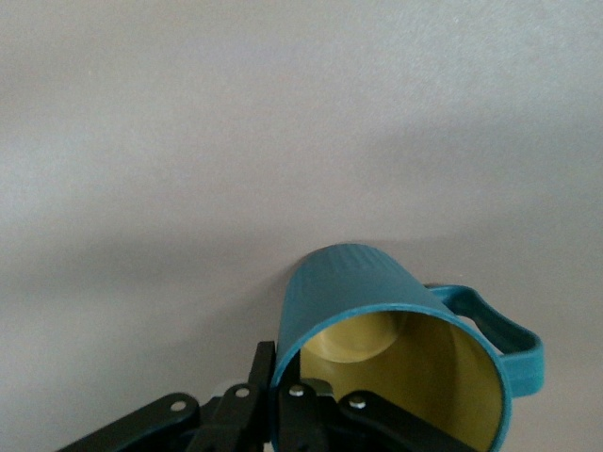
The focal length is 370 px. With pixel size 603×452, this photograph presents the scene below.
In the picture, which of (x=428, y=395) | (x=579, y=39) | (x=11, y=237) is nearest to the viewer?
(x=428, y=395)

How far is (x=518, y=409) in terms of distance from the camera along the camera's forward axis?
0.228 m

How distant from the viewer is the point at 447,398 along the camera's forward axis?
0.503 feet

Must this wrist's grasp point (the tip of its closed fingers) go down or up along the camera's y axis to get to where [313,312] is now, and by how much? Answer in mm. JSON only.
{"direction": "up", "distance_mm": 31}

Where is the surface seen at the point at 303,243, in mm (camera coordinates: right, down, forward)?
(0, 9, 210)

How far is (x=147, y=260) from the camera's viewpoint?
0.686ft

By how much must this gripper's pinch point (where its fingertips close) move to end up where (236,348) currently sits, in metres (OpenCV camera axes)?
(-0.030, 0.013, 0.055)

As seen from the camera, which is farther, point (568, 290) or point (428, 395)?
point (568, 290)

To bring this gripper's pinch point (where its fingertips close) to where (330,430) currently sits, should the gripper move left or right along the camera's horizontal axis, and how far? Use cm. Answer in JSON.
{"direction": "right", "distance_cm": 1.9}

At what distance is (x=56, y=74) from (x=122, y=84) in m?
0.035

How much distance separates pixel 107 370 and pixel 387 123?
22.2 cm

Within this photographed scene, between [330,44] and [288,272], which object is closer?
[330,44]

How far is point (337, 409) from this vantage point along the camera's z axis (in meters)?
0.113

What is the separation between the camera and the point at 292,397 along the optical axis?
0.373 ft

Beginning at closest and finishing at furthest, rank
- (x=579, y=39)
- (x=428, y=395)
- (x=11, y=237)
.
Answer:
(x=428, y=395)
(x=579, y=39)
(x=11, y=237)

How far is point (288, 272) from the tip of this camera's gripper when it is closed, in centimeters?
5.8

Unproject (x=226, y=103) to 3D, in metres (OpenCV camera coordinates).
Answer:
(-0.041, -0.066, 0.194)

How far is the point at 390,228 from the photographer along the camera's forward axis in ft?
0.681

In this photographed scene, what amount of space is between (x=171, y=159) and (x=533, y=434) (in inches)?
11.03

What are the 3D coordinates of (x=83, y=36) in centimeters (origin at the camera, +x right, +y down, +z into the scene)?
(-11.4, -9.9, 18.6)

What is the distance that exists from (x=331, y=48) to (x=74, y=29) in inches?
5.22

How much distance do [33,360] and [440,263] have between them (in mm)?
255

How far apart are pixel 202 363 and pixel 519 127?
0.226m

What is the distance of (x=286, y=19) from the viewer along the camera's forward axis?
18.7cm

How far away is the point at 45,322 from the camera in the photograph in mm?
218

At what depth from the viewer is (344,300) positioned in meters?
0.122

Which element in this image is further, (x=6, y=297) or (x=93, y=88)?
(x=6, y=297)
